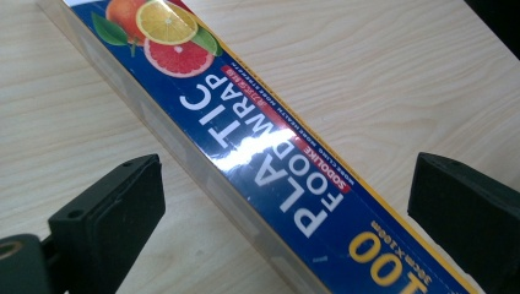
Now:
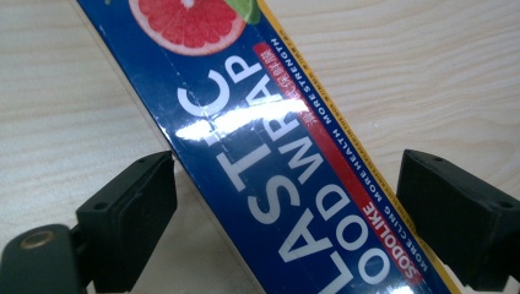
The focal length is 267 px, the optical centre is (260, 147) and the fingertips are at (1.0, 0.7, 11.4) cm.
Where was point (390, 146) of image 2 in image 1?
[339, 132]
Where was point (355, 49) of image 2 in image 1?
[299, 70]
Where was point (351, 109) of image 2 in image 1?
[304, 110]
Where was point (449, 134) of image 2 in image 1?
[382, 118]
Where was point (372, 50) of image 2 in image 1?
[312, 69]
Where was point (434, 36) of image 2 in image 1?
[357, 53]
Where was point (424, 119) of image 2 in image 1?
[361, 110]
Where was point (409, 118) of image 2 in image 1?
[349, 111]
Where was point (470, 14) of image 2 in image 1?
[381, 35]
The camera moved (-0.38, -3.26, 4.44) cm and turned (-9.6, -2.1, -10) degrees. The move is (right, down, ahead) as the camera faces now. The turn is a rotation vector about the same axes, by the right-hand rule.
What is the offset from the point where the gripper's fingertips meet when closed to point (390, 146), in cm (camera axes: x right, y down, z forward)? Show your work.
In image 1: (339, 132)
Lens distortion: small
Corrected for the turn = (339, 132) rotated by (9.6, 2.1, 10) degrees = (357, 101)
Disparity in y = 101 - 146 = -45 px
Pixels from centre = 101 - 147 = -46 px
Depth = (focal length * move down - pixels from centre * move ahead) / disparity = (267 * (-3.26) - (-46) * 4.44) / (-45) = (-870.42 - (-204.24)) / (-45) = -666.18 / (-45) = 14.8 cm
Right of the camera = (x - centre x) * depth / focal length = (390 - 260) * 14.8 / 267 = 7.2 cm
Down from the camera = (y - centre y) * depth / focal length = (146 - 147) * 14.8 / 267 = -0.1 cm
From the fingertips = (right, down, depth) - fingertips = (7.2, -0.1, 14.8) - (1.0, 0.7, 11.4) = (6.2, -0.8, 3.4) cm
Would closing now pinch that exact spot? no
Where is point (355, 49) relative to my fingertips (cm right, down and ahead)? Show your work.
In image 1: (299, 70)
Lens distortion: small
Corrected for the turn = (299, 70) rotated by (9.6, 2.1, 10) degrees = (330, 28)
Disparity in x = 330 - 355 = -25 px
Pixels from centre = 330 - 260 = 70 px
Depth = (focal length * move right - pixels from centre * move ahead) / disparity = (267 * (-0.38) - 70 * 4.44) / (-25) = (-101.46 - 310.8) / (-25) = -412.26 / (-25) = 16.5 cm
Right of the camera = (x - centre x) * depth / focal length = (355 - 260) * 16.5 / 267 = 5.9 cm
Down from the camera = (y - centre y) * depth / focal length = (49 - 147) * 16.5 / 267 = -6.1 cm
From the fingertips = (right, down, depth) - fingertips = (5.9, -6.1, 16.5) - (1.0, 0.7, 11.4) = (4.9, -6.8, 5.1) cm
Would closing now pinch that exact spot? no
